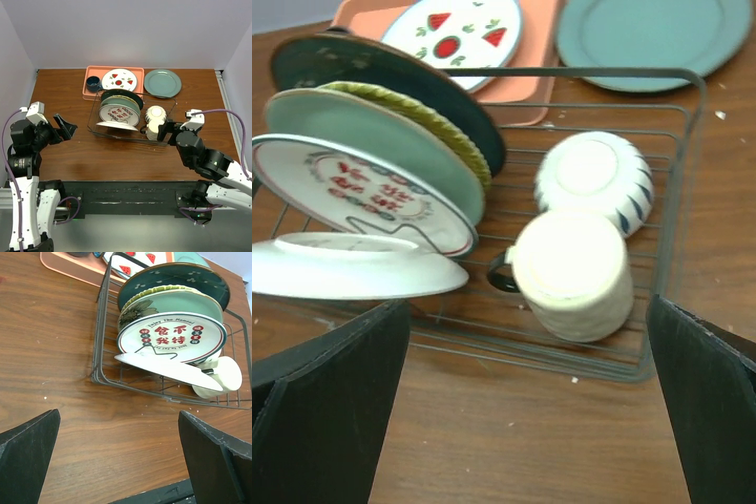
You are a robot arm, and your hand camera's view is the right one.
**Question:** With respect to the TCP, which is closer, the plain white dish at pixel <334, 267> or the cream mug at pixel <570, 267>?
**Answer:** The cream mug

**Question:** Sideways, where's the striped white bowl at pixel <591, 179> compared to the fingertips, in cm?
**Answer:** Right: 5.2 centimeters

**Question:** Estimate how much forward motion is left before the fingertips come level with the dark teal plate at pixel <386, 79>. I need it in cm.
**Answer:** 22.7 centimeters

